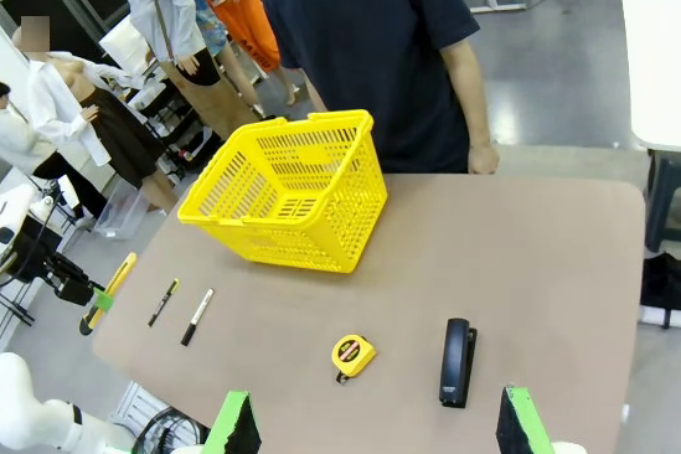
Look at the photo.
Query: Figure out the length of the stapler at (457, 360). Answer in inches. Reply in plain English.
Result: close to 4.7 inches
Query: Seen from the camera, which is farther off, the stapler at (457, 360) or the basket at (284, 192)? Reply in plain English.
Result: Probably the basket.
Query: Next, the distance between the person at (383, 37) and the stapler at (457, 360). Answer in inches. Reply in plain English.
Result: Close to 24.8 inches.
